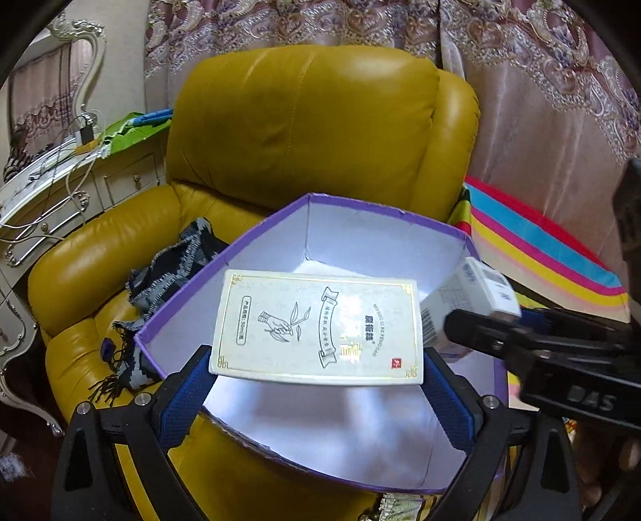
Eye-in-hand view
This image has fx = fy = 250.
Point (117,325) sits 38 cm from the camera.
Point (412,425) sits 20 cm from the camera.
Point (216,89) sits 40 cm from the camera.
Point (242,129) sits 41 cm from the camera.
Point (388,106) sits 32 cm from the camera.
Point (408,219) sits 33 cm from the camera.
